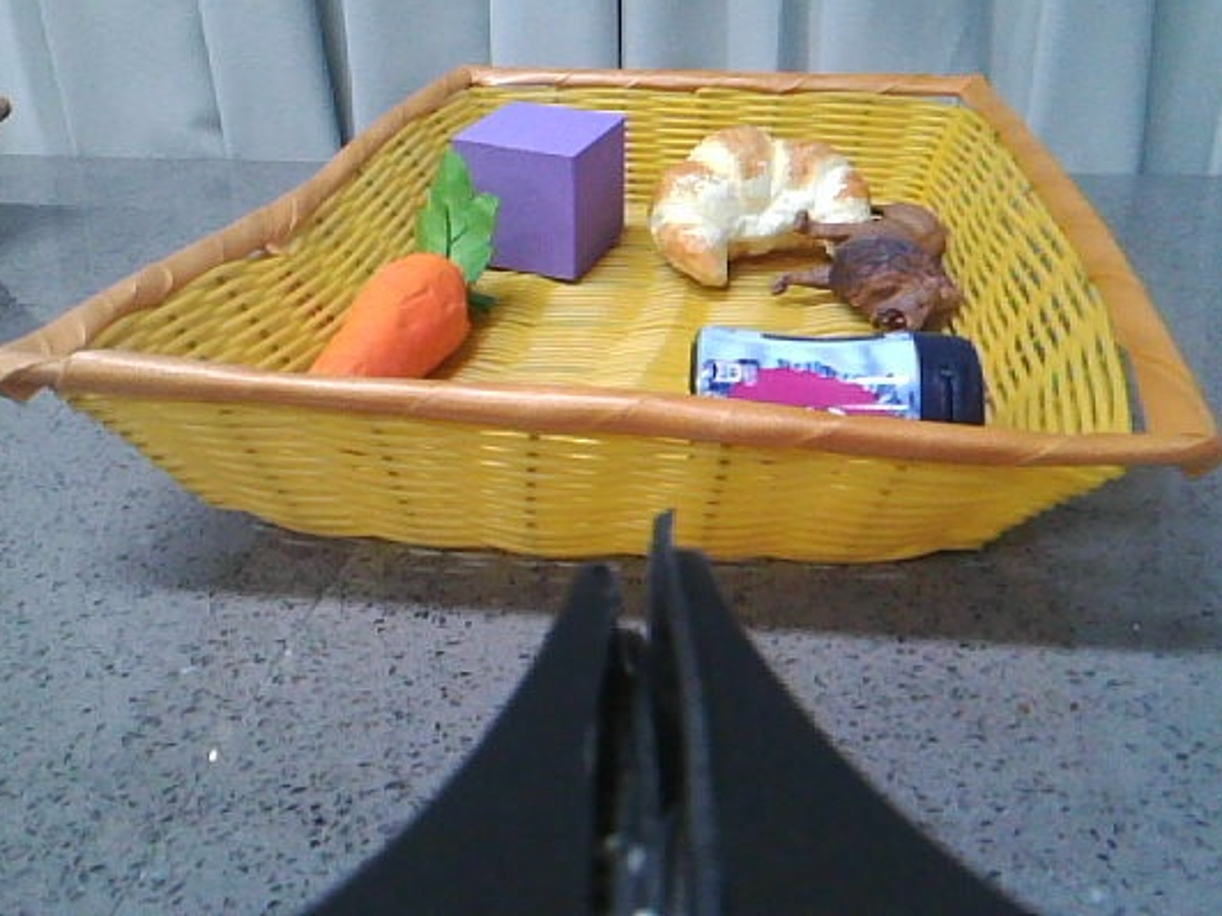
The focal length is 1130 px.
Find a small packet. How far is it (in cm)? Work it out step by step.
Location: (836, 371)
Endpoints: (693, 356), (984, 382)
Size in pixels = sqrt((984 - 693)^2 + (382 - 356)^2) = 292 px
Physical size ≈ 7.8 cm
Depth = focal length * physical size / size in pixels = 1130 * 7.8 / 292 = 30.2 cm
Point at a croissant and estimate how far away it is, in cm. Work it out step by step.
Location: (749, 194)
Endpoints: (653, 236), (845, 158)
Size in pixels = sqrt((845 - 653)^2 + (236 - 158)^2) = 207 px
Physical size ≈ 9.4 cm
Depth = focal length * physical size / size in pixels = 1130 * 9.4 / 207 = 51.3 cm
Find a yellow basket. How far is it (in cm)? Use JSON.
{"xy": [585, 459], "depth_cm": 26.6}
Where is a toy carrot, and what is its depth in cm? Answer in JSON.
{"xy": [401, 304], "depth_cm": 39.9}
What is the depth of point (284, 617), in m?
0.29
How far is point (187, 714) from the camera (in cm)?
26.0
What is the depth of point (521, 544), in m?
0.30
